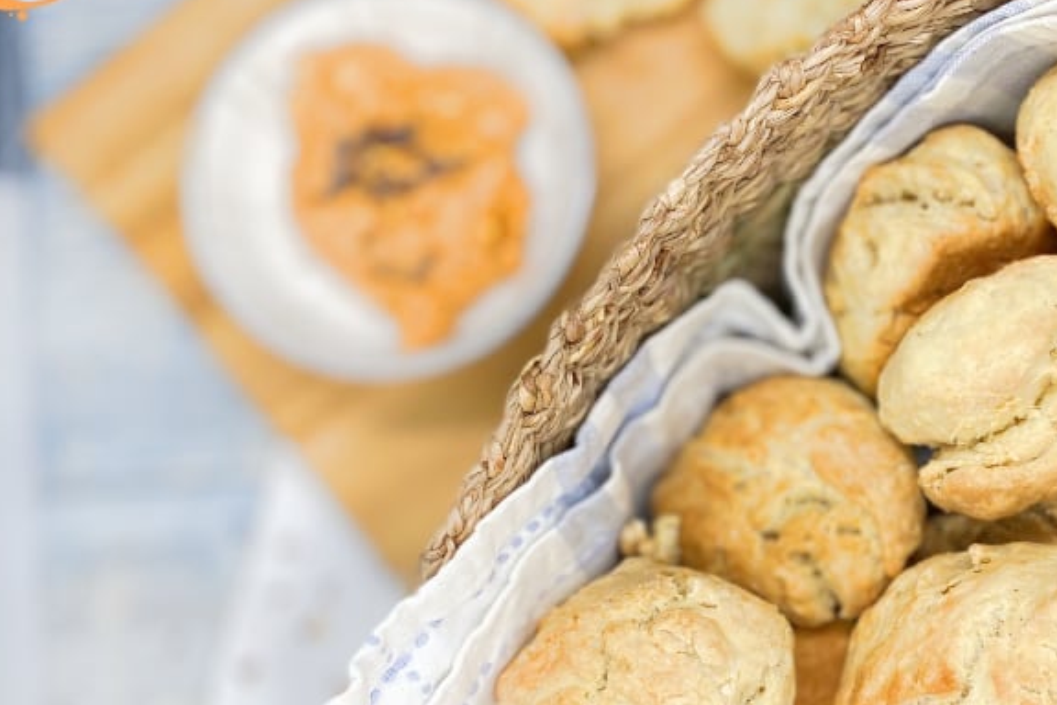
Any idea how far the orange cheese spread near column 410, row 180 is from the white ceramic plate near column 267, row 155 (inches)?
1.7 inches.
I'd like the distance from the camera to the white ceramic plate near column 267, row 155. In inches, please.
23.0 inches.
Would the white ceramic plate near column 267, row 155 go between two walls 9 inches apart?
Yes.
